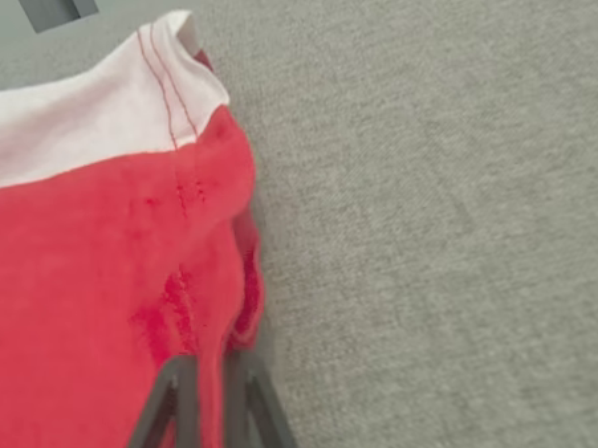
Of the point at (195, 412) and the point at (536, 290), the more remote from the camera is the point at (536, 290).
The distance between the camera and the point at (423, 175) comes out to 14.2 centimetres.
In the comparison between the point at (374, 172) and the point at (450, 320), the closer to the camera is the point at (450, 320).
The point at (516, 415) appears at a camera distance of 9.8 centimetres.
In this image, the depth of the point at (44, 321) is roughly 11.7 centimetres.
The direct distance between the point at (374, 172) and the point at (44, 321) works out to 7.5 centimetres.
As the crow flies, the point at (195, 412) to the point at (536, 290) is 6.2 centimetres.
